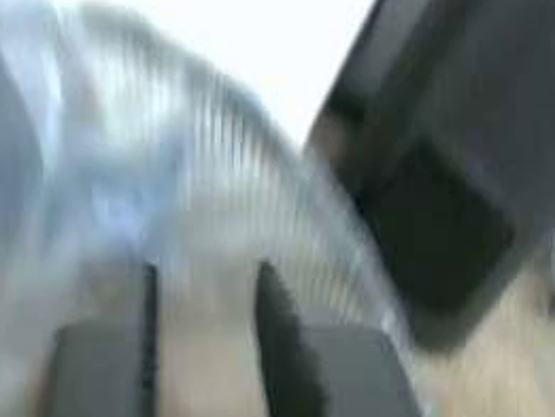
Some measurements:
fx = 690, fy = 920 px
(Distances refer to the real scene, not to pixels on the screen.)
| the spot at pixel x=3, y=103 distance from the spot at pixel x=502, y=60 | 62 centimeters. |
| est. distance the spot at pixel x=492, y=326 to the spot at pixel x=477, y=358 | 7 centimeters. |
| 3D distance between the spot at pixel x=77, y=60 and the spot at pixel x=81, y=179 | 3 centimeters. |
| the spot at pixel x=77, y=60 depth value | 20 centimeters. |
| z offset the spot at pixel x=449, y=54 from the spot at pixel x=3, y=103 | 57 centimeters. |
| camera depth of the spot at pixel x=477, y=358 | 88 centimeters. |
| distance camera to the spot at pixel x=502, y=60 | 73 centimeters. |
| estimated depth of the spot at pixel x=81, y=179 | 21 centimeters. |
